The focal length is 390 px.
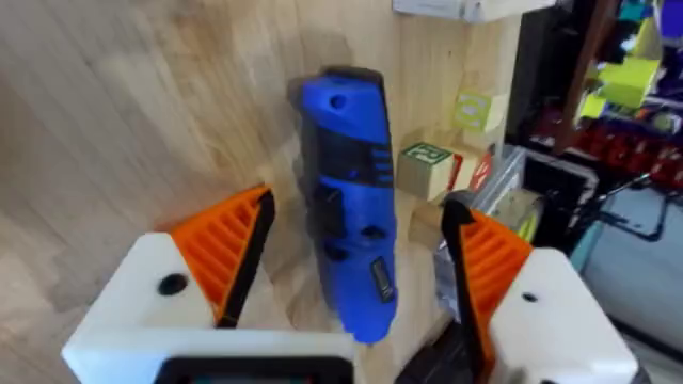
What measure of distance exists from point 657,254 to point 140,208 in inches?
120.19

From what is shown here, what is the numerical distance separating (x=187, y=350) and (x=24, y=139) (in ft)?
0.27

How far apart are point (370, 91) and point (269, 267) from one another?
0.383ft

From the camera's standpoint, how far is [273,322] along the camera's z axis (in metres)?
0.25

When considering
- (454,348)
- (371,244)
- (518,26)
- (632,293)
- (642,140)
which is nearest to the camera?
(371,244)

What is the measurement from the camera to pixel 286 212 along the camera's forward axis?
220 mm

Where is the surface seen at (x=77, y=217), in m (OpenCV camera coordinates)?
(-0.095, 0.011, 0.138)

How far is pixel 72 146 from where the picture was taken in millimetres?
129

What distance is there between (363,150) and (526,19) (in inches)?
106.09

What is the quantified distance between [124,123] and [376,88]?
0.342ft

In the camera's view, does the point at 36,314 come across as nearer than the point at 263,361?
No

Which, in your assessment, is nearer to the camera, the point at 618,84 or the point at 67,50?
the point at 67,50

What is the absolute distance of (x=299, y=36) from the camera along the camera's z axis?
7.05 inches

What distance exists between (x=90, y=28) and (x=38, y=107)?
1.13 inches

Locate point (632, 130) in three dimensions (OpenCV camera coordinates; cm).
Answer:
(241.8, -47.3, 329.2)

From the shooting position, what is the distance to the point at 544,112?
3402mm

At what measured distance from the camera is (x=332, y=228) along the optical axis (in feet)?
0.71

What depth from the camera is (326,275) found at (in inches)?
10.68

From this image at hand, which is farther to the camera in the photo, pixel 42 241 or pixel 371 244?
pixel 371 244

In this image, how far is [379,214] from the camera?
21.5 centimetres

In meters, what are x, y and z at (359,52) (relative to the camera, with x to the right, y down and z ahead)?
(0.007, -0.073, 0.212)

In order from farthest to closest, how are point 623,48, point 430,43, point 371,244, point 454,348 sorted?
point 623,48, point 454,348, point 430,43, point 371,244

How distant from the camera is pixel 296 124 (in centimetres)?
19.8
